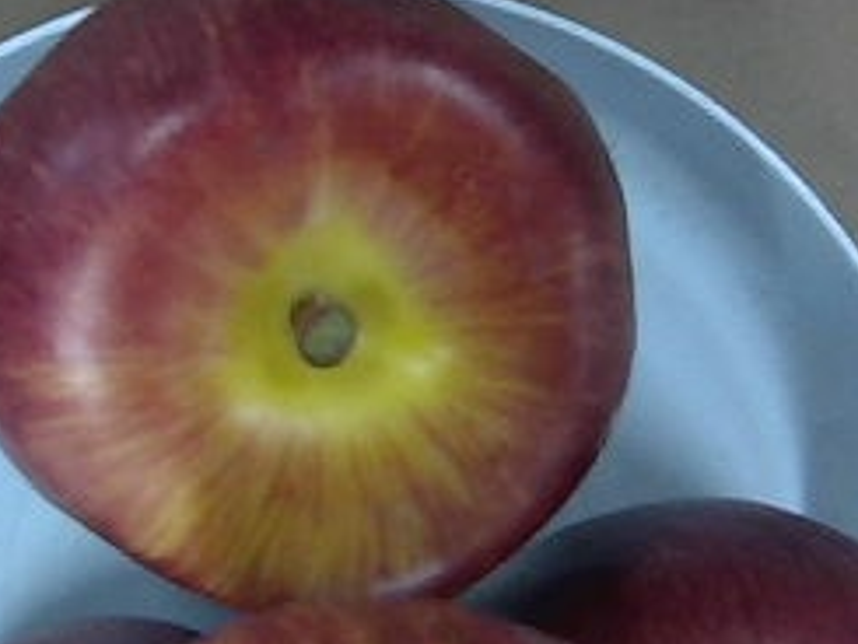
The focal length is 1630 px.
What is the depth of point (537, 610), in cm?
19.2
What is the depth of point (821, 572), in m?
0.186
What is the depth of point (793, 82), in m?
0.237
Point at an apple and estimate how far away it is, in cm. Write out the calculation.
Position in the image: (292, 316)
Edge pixels: (21, 85), (577, 482)
Size in the image = √((577 - 21)² + (482 - 85)²) = 683 px
Physical size ≈ 7.4 cm
Depth = focal length × physical size / size in the image = 1630 × 7.4 / 683 = 17.7 cm
